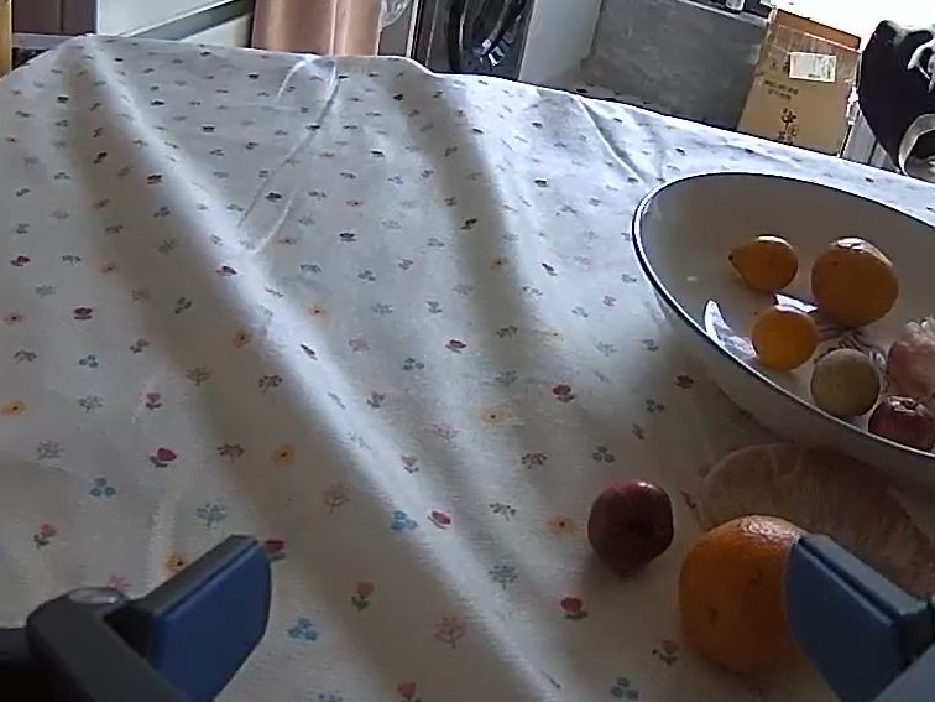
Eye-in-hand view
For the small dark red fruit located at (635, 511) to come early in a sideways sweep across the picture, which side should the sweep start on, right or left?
right
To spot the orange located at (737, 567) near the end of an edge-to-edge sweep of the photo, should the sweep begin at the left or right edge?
left
